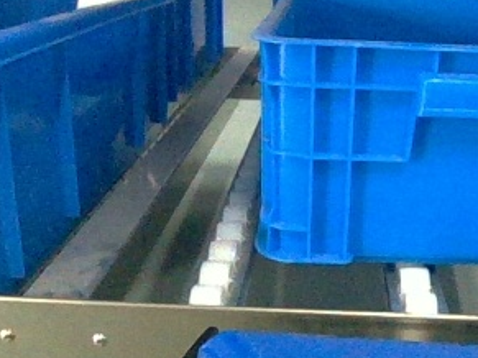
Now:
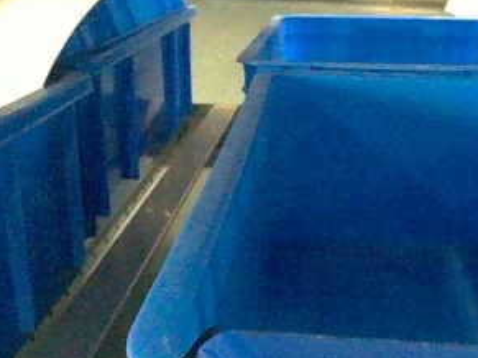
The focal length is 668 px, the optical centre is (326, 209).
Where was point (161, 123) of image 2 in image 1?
[204, 53]
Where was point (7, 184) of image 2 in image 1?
[133, 45]
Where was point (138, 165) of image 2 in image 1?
[191, 75]
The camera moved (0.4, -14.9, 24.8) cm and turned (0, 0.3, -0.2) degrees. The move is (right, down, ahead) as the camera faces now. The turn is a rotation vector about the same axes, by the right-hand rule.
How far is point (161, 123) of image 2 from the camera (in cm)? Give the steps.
Same point in image 1: (204, 53)
Lens distortion: small
With the camera's turn undone = (204, 53) rotated by (0, -0.3, 0.2) degrees = (201, 52)
Shift in y = 52 - 123 = -71 px
Pixels from centre = 52 - 209 = -157 px
Depth = (focal length * move down - pixels from centre * move ahead) / shift = (668 * (-14.9) - (-157) * 24.8) / (-71) = (-9953.2 - (-3893.6)) / (-71) = -6059.6 / (-71) = 85.3 cm
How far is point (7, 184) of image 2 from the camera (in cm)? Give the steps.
Same point in image 1: (133, 45)
Lens distortion: small
With the camera's turn undone = (133, 45) rotated by (0, -0.3, 0.2) degrees = (130, 44)
Shift in y = 44 - 184 = -140 px
Pixels from centre = 44 - 209 = -165 px
Depth = (focal length * move down - pixels from centre * move ahead) / shift = (668 * (-14.9) - (-165) * 24.8) / (-140) = (-9953.2 - (-4092)) / (-140) = -5861.2 / (-140) = 41.9 cm
